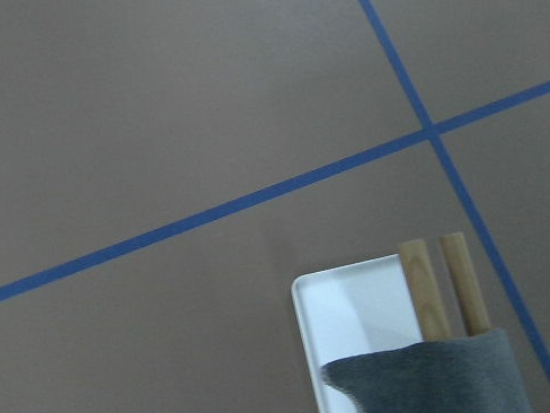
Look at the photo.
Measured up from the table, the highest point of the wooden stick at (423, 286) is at 13.5 centimetres.
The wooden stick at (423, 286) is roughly 1.4 centimetres across.
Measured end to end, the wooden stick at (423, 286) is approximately 5.1 centimetres.
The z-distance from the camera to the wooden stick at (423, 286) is 27.5 centimetres.
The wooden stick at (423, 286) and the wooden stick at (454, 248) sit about 5.3 centimetres from each other.
